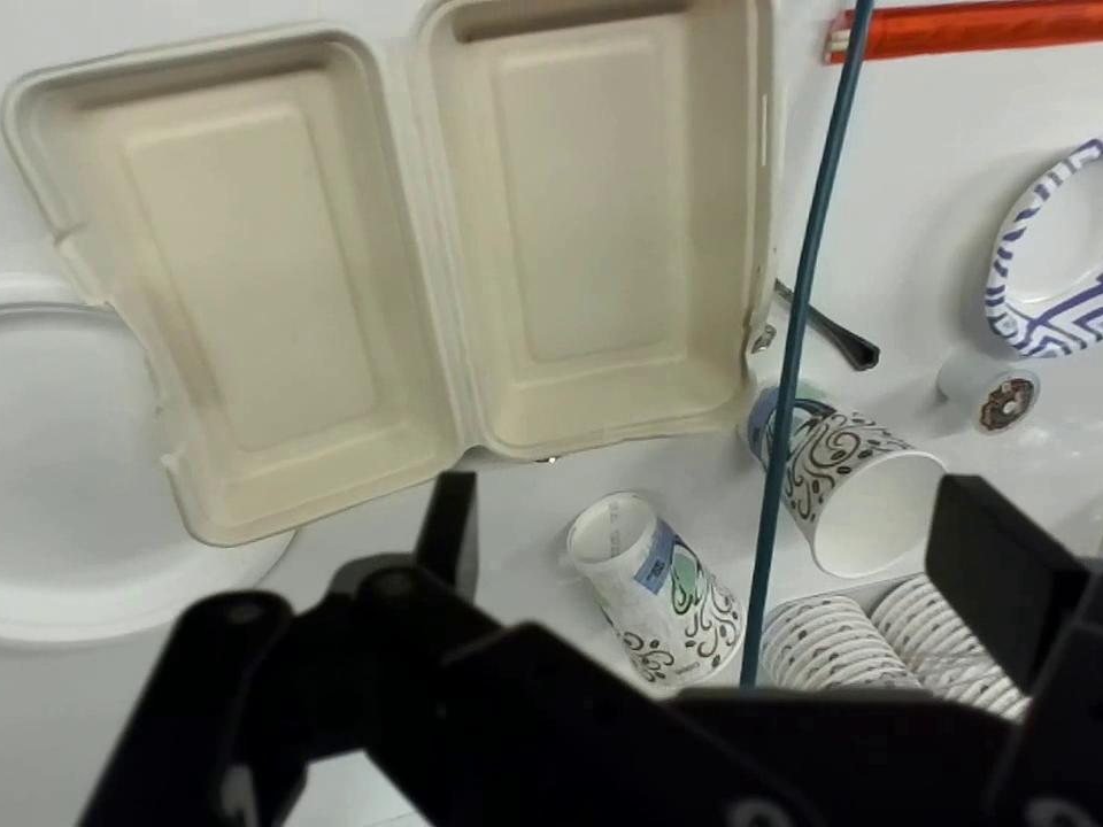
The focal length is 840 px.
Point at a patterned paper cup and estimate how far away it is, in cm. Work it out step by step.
Location: (671, 599)
Edge pixels: (614, 630), (696, 554)
Size in pixels = √((696 - 614)² + (630 - 554)²) = 112 px
Physical size ≈ 7.2 cm
Depth = focal length × physical size / size in pixels = 840 × 7.2 / 112 = 54.0 cm
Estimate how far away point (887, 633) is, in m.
0.685
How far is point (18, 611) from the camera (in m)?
0.458
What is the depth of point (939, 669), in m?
0.632
